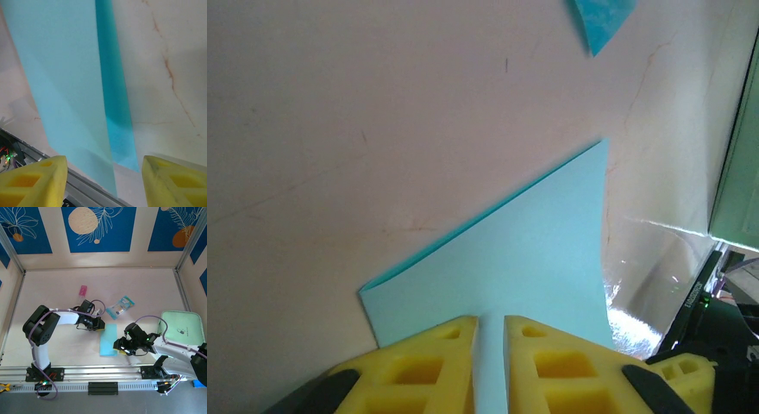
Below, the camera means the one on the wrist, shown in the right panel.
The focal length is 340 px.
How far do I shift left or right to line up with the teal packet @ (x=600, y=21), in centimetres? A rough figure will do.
Approximately 3 cm to the right.

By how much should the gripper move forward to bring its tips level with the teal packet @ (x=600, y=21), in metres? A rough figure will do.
0.04 m in the pointing direction.

